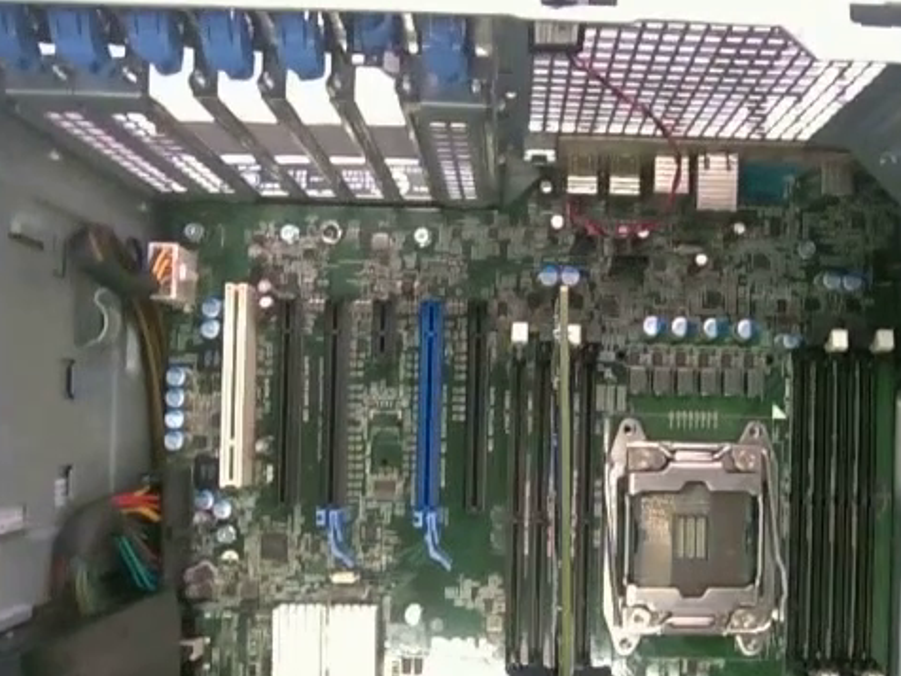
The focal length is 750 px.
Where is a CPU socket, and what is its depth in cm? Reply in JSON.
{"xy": [693, 567], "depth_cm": 32.6}
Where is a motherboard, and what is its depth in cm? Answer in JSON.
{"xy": [370, 413], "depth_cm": 32.6}
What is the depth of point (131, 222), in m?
0.305
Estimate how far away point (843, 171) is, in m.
0.307
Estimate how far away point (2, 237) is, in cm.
23.0
